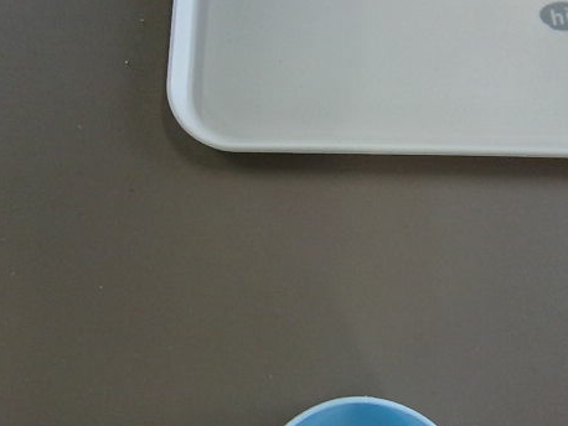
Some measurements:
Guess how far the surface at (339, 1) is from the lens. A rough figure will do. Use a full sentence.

From the viewpoint of this photo, the surface at (339, 1) is 30 cm away.

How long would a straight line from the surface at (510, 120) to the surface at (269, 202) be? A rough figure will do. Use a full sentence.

The distance of the surface at (510, 120) from the surface at (269, 202) is about 13 cm.

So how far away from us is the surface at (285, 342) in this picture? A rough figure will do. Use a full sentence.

The depth at the surface at (285, 342) is 27 cm.

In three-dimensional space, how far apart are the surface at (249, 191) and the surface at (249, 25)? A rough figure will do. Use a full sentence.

Measured in 3D, the distance from the surface at (249, 191) to the surface at (249, 25) is 9 cm.

